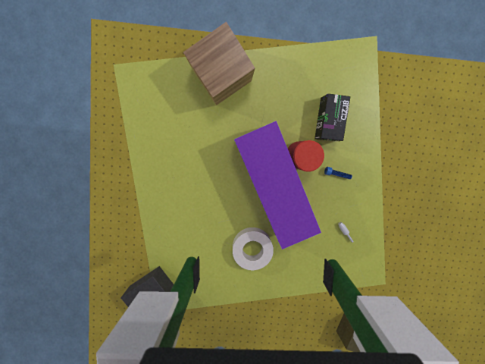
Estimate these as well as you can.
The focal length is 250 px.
With respect to the gripper tips, the lateral displacement of the plug is 144 mm right.
In the tool frame, the up-or-down offset from the tool line to the bolt is 28 mm up.
Pointing the fingers straight at the box near [332, 117] calls for a shift of 108 mm right and 107 mm up.
The side offset from the fingertips to the cube near [221, 63] works out to 41 mm left.
Compared with the fingertips, the block near [277, 184] sits off to the side by 31 mm right.
The cylinder is positioned to the gripper's right.
